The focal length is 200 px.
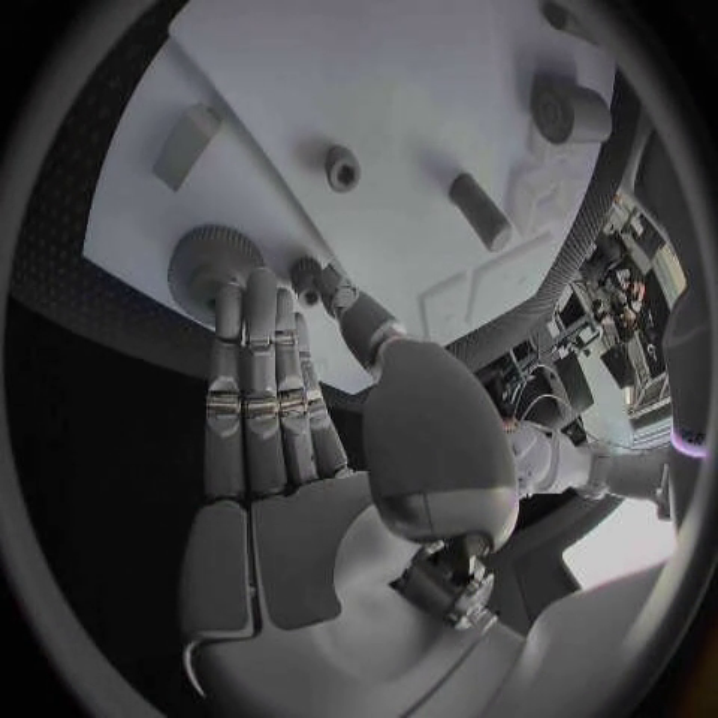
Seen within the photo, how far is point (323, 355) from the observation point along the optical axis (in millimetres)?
224

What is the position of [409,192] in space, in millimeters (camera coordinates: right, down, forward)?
(28, -67, 87)

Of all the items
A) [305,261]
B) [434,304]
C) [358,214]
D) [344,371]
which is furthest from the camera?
[344,371]

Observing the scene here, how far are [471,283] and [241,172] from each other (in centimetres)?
21.1

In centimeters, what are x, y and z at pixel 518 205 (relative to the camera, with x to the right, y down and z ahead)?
(13.1, -9.7, 11.1)

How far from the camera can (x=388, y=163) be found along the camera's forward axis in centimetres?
7.3

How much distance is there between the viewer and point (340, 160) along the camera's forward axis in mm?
57

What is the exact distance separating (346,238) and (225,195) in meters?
0.064

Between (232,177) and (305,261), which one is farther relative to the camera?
(305,261)

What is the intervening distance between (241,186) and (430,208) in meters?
0.098

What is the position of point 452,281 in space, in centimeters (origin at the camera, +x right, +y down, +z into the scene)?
(9.5, -5.8, 17.5)

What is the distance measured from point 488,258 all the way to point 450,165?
0.371 feet

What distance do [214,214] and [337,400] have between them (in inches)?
13.12

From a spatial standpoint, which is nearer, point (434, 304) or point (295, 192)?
point (295, 192)

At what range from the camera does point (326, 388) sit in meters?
0.316

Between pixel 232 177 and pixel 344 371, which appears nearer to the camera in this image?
pixel 232 177

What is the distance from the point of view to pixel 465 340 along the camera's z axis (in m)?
0.336

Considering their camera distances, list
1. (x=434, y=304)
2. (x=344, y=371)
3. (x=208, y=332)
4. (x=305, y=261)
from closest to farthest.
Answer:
(x=305, y=261) < (x=208, y=332) < (x=434, y=304) < (x=344, y=371)

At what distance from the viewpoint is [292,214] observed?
0.091m

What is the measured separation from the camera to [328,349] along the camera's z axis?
0.216 metres

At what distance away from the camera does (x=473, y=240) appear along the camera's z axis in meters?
0.135

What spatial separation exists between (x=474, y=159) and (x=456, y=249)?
0.228 ft

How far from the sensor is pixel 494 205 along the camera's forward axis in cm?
7.3
